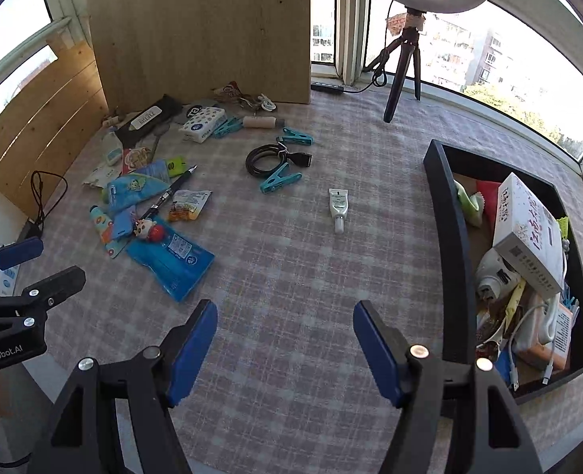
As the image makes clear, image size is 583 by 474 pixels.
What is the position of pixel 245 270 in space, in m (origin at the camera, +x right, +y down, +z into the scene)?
(-0.049, 0.035, 0.259)

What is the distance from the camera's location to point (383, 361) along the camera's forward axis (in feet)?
0.241

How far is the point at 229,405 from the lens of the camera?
19.0 cm

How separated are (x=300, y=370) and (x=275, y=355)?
0.093 feet

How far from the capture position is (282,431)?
17.7cm

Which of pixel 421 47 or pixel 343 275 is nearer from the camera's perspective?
pixel 343 275

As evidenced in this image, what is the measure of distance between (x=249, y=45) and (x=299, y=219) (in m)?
0.331

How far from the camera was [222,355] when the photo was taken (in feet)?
0.706

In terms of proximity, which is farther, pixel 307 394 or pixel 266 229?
pixel 266 229

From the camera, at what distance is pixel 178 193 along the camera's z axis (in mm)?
307

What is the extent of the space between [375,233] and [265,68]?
343 mm

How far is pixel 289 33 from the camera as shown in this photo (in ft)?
1.012

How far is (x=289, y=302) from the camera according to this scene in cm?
24.0

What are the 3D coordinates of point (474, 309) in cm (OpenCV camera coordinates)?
(17.2, 6.7, 17.6)

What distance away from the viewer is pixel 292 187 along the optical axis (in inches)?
12.23

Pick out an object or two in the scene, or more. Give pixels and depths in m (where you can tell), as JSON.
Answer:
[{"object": "coiled black cable", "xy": [269, 158]}, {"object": "ring light tripod", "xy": [404, 60]}, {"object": "black tray", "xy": [449, 219], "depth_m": 0.241}, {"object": "white box", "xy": [526, 231]}, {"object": "blue wipes packet", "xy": [172, 265], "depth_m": 0.258}, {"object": "small white tube", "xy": [338, 208], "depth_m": 0.281}]

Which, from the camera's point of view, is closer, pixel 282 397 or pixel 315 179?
pixel 282 397

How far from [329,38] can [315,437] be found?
0.659 metres
